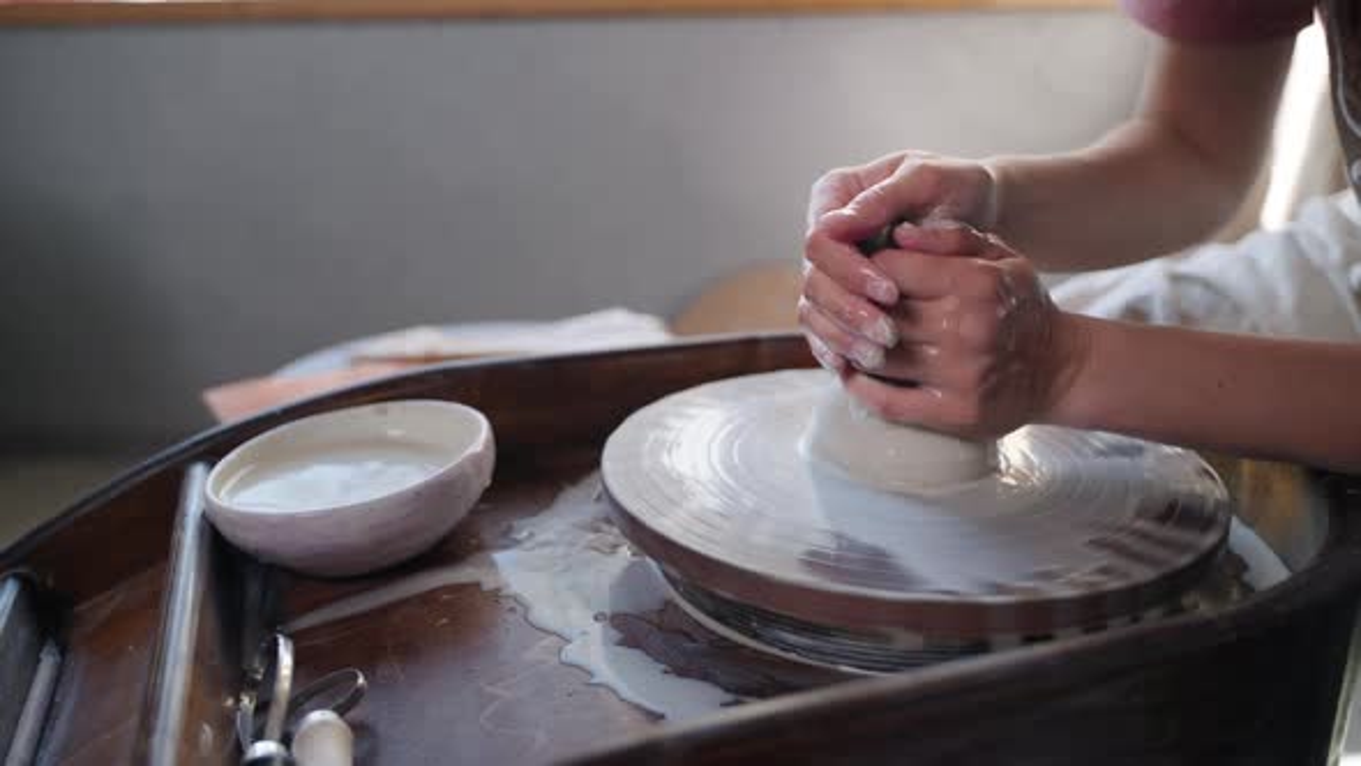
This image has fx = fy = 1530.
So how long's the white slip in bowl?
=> 5.3 inches
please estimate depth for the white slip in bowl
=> 28.4 inches
